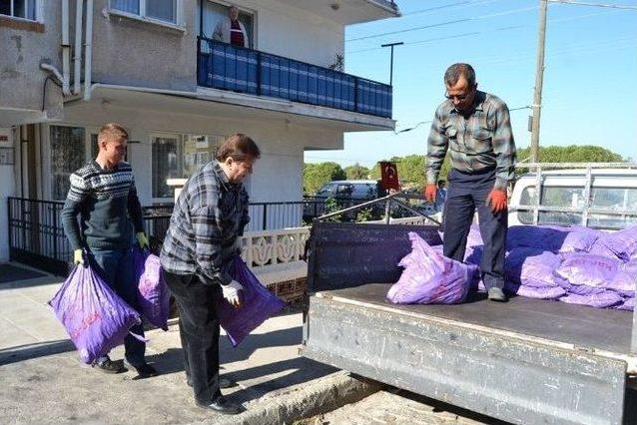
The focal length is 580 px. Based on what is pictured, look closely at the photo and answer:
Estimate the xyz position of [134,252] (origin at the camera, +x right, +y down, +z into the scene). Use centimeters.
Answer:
(-136, 30, 427)

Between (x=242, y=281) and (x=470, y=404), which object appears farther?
(x=242, y=281)

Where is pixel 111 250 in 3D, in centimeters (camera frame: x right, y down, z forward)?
(-146, 27, 407)

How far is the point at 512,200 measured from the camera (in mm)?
6641

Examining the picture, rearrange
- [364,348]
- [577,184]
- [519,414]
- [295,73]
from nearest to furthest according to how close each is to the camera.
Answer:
[519,414] → [364,348] → [577,184] → [295,73]

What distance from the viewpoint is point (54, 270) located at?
7.74m

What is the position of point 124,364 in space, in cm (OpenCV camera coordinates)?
(-145, 114, 433)

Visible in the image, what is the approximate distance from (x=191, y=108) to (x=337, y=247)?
24.4 feet

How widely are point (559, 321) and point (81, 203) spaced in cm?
316

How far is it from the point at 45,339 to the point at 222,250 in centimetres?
254

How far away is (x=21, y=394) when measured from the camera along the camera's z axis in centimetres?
376

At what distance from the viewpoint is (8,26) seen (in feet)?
23.9

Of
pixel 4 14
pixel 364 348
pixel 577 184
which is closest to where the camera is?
pixel 364 348

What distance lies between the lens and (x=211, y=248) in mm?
3256

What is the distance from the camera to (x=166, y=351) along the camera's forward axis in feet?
15.7

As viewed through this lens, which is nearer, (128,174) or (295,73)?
(128,174)

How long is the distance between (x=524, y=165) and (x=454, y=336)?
341 cm

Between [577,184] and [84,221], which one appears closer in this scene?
[84,221]

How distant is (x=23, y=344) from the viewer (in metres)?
4.81

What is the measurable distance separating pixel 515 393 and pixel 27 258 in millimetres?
7429

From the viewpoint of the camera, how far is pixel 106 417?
3.51m

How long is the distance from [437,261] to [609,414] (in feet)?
4.82

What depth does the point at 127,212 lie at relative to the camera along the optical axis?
4230mm
